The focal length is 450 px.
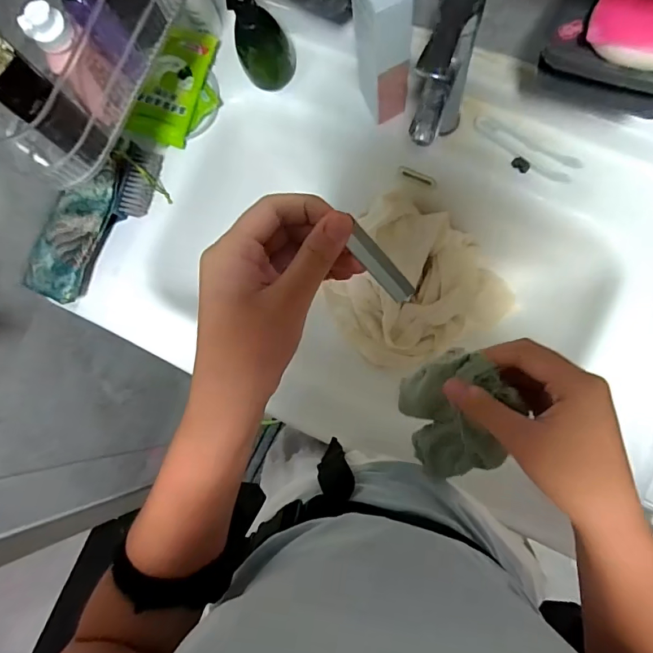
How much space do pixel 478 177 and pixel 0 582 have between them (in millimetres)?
1793

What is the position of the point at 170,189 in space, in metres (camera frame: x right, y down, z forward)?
(-0.215, -0.187, 0.642)

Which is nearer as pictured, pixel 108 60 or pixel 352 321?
pixel 108 60

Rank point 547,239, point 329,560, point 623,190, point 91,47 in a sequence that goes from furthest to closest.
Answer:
point 547,239
point 623,190
point 91,47
point 329,560

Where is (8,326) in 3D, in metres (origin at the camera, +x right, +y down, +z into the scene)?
(-0.423, 0.002, 0.612)

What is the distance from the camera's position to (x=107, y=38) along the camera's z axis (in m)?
0.44

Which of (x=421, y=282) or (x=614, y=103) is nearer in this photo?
(x=614, y=103)

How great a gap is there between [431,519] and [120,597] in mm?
242

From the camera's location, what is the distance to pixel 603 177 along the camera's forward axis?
0.54m

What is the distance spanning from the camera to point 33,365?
0.67 metres

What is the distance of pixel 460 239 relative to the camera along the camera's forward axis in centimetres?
65.9

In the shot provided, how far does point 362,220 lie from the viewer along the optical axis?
26.13 inches

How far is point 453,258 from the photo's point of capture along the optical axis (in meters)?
0.62

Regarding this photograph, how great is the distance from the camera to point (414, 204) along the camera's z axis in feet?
2.11

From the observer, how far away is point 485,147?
59.4 cm

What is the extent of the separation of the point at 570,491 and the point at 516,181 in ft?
1.53

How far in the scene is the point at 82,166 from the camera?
45.7 cm

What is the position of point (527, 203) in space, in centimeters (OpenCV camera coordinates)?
(26.6, -16.1, 59.6)

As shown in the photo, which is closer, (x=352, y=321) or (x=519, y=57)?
(x=519, y=57)

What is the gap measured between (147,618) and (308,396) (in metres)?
0.33

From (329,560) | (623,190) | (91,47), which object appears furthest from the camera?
(623,190)

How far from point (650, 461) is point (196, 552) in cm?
50.9

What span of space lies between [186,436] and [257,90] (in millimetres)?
562
